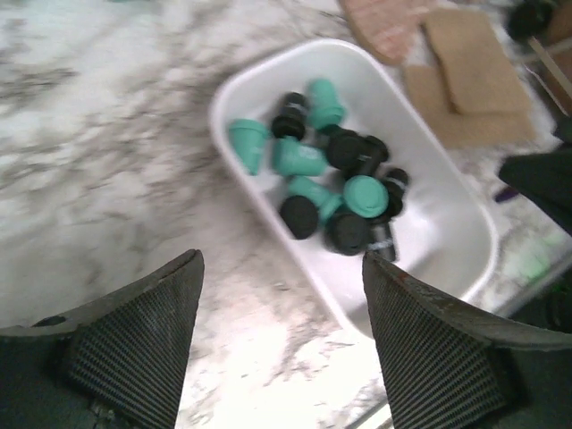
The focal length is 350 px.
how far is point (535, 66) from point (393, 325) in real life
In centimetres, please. Looks like 47.3 cm.
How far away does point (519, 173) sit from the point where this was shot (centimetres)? It's roughly 21.6 cm from the lens.
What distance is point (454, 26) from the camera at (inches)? 15.4 in or so.
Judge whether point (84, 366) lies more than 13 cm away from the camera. nope
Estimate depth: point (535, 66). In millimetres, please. Around 425 mm.
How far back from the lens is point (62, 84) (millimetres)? Somewhere near 302 mm.
